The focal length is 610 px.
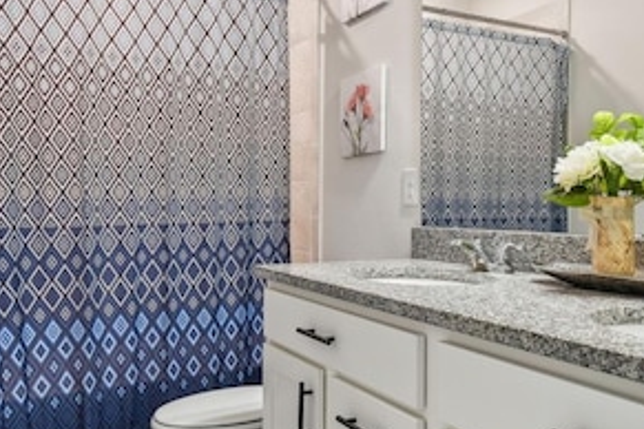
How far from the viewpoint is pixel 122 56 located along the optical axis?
2.14 m

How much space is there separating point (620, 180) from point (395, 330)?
58cm

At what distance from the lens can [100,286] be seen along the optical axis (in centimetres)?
213

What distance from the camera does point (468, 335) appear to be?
0.97 m

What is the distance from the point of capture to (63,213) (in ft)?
6.75

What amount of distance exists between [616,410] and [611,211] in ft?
2.14

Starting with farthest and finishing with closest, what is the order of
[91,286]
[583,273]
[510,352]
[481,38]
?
[91,286] > [481,38] > [583,273] > [510,352]

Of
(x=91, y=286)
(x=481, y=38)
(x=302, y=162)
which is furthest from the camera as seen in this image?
(x=302, y=162)

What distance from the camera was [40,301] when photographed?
6.68ft

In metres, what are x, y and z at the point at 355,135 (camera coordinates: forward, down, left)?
(2.21, -0.29, -0.12)

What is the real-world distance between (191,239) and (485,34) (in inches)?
48.9

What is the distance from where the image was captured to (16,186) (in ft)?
6.54

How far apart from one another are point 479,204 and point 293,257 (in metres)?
0.99

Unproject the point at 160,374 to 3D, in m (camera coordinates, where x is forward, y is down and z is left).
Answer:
(2.24, 0.57, 0.58)

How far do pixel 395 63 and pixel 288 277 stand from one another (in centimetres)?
89

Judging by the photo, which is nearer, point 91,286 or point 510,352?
point 510,352

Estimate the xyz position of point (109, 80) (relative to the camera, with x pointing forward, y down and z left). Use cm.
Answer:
(211, -47, 74)

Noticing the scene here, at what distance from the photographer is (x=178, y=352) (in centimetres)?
226

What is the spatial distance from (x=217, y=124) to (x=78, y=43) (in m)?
0.55

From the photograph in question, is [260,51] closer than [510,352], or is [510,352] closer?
[510,352]

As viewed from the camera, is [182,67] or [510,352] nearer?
[510,352]

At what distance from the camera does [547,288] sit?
4.26ft

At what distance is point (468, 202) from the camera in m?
1.85
